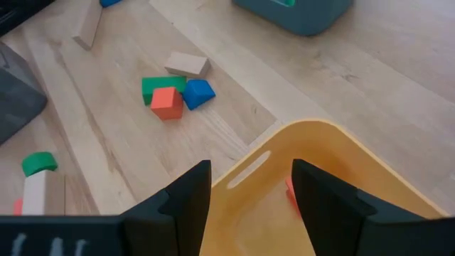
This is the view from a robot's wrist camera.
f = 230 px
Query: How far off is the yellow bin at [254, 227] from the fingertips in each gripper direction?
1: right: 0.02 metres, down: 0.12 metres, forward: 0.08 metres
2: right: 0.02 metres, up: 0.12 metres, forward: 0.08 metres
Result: 1
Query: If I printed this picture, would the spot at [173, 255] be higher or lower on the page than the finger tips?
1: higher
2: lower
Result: 2
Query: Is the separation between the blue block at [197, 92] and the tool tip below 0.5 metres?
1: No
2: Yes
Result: 2
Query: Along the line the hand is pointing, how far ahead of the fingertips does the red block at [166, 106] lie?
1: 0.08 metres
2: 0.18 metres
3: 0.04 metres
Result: 2
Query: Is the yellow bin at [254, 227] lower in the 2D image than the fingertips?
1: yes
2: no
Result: 1
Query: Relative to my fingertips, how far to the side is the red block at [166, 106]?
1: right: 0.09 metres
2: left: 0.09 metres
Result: 2
